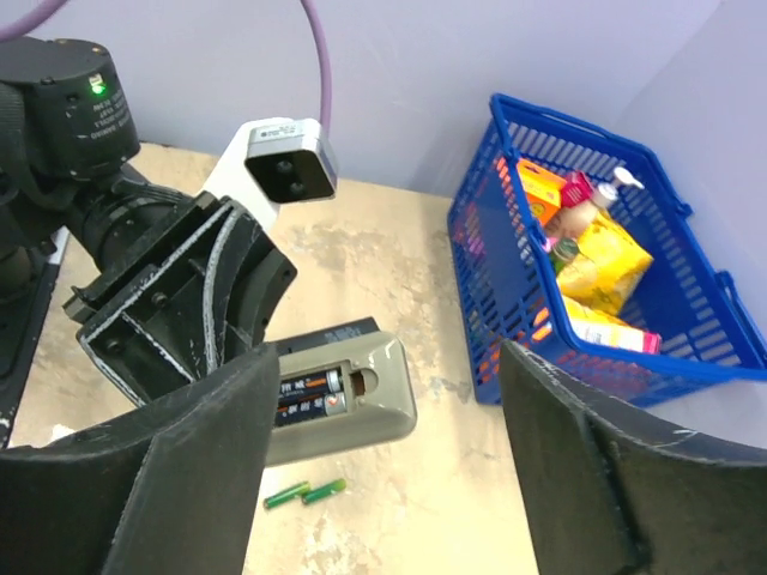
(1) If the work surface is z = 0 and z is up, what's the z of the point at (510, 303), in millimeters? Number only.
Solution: 123
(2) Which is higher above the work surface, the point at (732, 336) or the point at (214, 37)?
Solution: point at (732, 336)
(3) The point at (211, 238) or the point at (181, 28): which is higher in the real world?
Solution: point at (211, 238)
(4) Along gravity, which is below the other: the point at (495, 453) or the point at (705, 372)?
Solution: point at (495, 453)
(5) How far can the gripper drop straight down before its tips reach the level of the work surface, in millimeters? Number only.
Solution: 353
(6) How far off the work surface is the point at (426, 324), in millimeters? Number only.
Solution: 0
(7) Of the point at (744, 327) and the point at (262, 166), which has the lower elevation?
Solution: point at (744, 327)
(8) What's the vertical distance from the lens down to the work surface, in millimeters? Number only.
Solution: 476
